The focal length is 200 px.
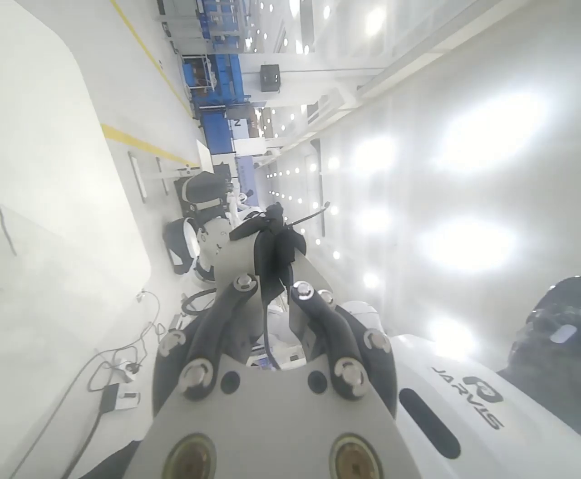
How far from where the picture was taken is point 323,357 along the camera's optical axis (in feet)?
0.218

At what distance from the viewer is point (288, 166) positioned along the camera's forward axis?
7344 mm

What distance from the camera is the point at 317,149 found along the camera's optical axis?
20.796 ft

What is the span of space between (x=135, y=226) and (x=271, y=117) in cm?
759.1

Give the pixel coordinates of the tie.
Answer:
(300, 221)

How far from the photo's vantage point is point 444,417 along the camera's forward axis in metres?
0.225

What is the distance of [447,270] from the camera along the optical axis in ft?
11.150

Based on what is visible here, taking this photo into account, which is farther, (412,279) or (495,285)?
(412,279)

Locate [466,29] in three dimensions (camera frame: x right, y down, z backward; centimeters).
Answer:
(270.8, -302.3, -292.6)

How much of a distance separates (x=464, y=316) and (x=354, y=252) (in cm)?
244.9

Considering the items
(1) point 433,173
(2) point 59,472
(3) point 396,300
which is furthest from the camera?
(3) point 396,300

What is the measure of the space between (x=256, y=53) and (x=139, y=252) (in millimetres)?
6680

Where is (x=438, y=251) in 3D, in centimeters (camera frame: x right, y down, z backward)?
(275.3, 22.7, -349.7)

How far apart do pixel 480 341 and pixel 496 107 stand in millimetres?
3340

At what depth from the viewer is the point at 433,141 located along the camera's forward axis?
3.451m

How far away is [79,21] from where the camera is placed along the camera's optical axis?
157.2 centimetres

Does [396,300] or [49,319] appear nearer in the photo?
[49,319]

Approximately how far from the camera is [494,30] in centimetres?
272.4
